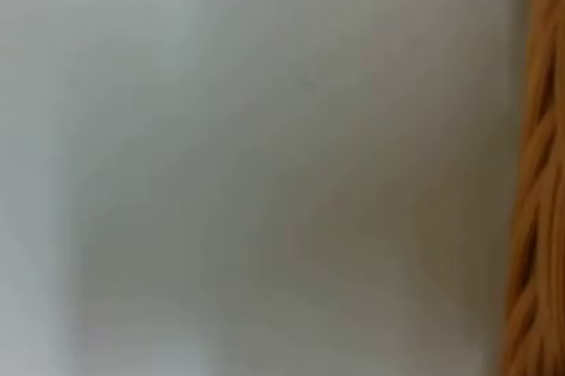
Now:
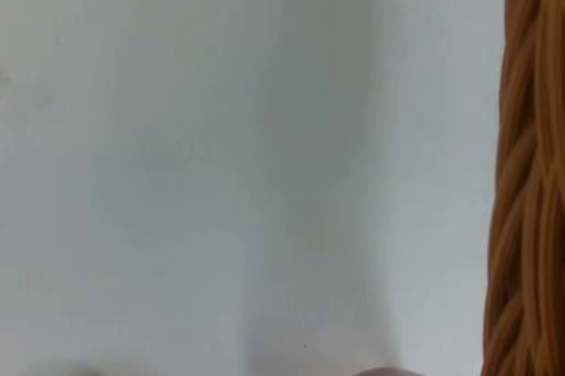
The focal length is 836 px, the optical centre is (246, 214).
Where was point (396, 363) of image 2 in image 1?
out of view
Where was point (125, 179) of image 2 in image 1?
out of view
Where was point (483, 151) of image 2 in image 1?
out of view
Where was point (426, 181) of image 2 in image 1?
out of view
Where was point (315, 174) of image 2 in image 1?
out of view
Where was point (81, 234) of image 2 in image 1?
out of view
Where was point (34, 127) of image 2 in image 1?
out of view
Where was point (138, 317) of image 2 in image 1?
out of view
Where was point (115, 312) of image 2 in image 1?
out of view
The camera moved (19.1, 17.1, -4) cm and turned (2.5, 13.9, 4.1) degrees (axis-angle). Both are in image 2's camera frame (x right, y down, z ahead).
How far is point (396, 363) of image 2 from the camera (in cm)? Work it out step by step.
Match in image 1: out of view, so can't triangulate
Depth by eye ≈ 36.7 cm
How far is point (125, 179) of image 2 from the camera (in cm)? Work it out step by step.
Match in image 1: out of view, so can't triangulate
Depth by eye ≈ 29.4 cm
